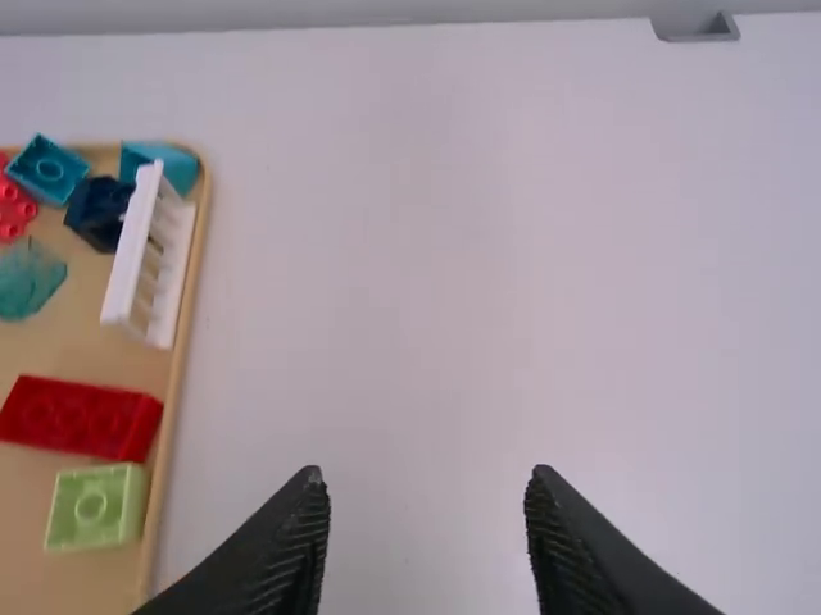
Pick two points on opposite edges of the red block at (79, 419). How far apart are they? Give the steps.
True size ~ 3.1 cm
Endpoints: (74, 452), (85, 385)
Apparent size = sqrt((85 - 74)**2 + (452 - 385)**2) = 68 px
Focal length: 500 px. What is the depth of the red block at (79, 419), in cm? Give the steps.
Depth = focal length * true size / apparent size = 500 * 3.1 / 68 = 22.8 cm
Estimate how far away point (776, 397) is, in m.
0.262
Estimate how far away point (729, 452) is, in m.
0.249
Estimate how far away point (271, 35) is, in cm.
38.4
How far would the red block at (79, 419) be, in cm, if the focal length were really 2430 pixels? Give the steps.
Depth = focal length * true size / apparent size = 2430 * 3.1 / 68 = 110.8 cm
